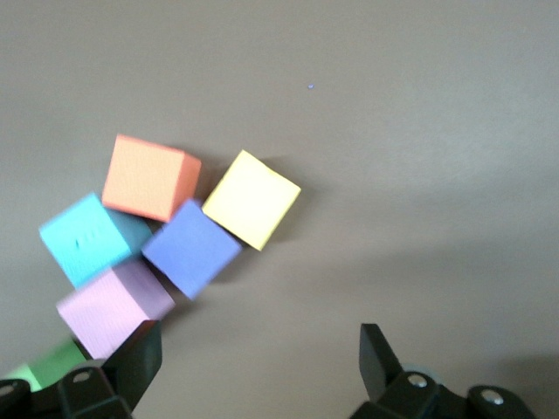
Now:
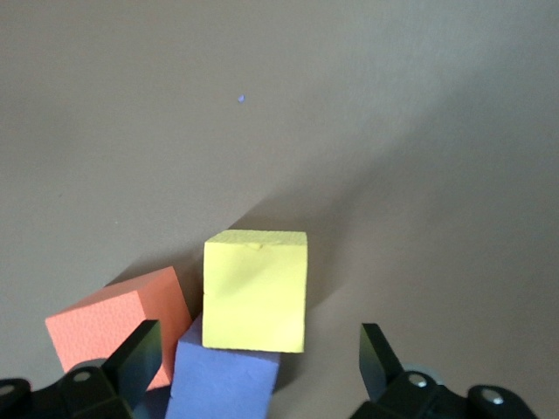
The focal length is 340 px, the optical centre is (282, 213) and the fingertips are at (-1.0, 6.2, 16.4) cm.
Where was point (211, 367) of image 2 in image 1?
[198, 226]
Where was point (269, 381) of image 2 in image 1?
[227, 255]
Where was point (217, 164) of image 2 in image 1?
[271, 116]
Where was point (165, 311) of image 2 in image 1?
[186, 181]
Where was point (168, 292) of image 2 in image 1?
[191, 174]
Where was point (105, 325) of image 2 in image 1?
[151, 162]
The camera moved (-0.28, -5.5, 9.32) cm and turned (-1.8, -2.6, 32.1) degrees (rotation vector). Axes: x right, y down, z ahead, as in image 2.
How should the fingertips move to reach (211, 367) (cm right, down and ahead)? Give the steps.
In image 1: (198, 226)
Lens distortion: small
With the camera's turn undone = (198, 226) rotated by (1.8, 2.6, -32.1) degrees = (230, 254)
Parallax in y = 254 - 367 = -113 px
Pixels from centre = 254 - 213 = 41 px
Depth = (focal length * move down - pixels from centre * move ahead) / parallax = (340 * (-5.5) - 41 * 9.32) / (-113) = (-1870 - 382.12) / (-113) = -2252.12 / (-113) = 19.9 cm
Right of the camera = (x - centre x) * depth / focal length = (211 - 282) * 19.9 / 340 = -4.2 cm
Down from the camera = (y - centre y) * depth / focal length = (367 - 213) * 19.9 / 340 = 9.0 cm
From the fingertips = (right, down, depth) - fingertips = (-4.2, 9.0, 19.9) - (-1.0, 6.2, 16.4) = (-3.2, 2.8, 3.5) cm
Would the fingertips close on that exact spot? no
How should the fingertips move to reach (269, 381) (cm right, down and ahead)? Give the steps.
In image 1: (227, 255)
Lens distortion: small
With the camera's turn undone = (227, 255) rotated by (1.8, 2.6, -32.1) degrees = (270, 263)
Parallax in y = 263 - 381 = -118 px
Pixels from centre = 263 - 213 = 50 px
Depth = (focal length * move down - pixels from centre * move ahead) / parallax = (340 * (-5.5) - 50 * 9.32) / (-118) = (-1870 - 466) / (-118) = -2336 / (-118) = 19.8 cm
Right of the camera = (x - centre x) * depth / focal length = (269 - 282) * 19.8 / 340 = -0.8 cm
Down from the camera = (y - centre y) * depth / focal length = (381 - 213) * 19.8 / 340 = 9.8 cm
From the fingertips = (right, down, depth) - fingertips = (-0.8, 9.8, 19.8) - (-1.0, 6.2, 16.4) = (0.2, 3.6, 3.4) cm
Would the fingertips close on that exact spot? no
